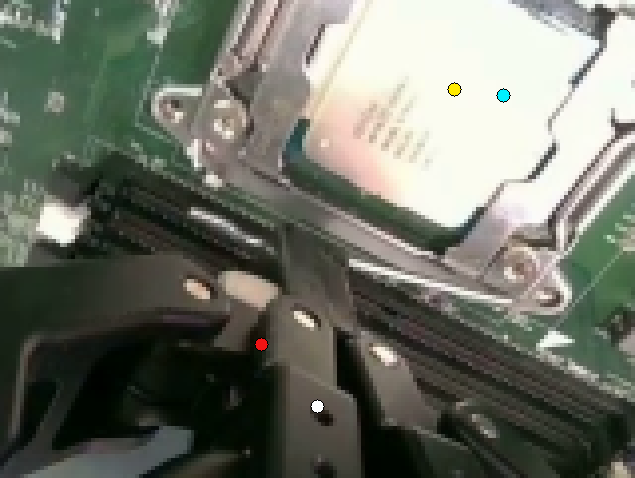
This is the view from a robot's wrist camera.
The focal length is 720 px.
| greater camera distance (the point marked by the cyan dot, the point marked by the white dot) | The point marked by the cyan dot |
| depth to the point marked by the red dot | 0.110 m |
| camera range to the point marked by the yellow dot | 0.142 m |
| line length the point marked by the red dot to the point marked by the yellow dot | 0.065 m |
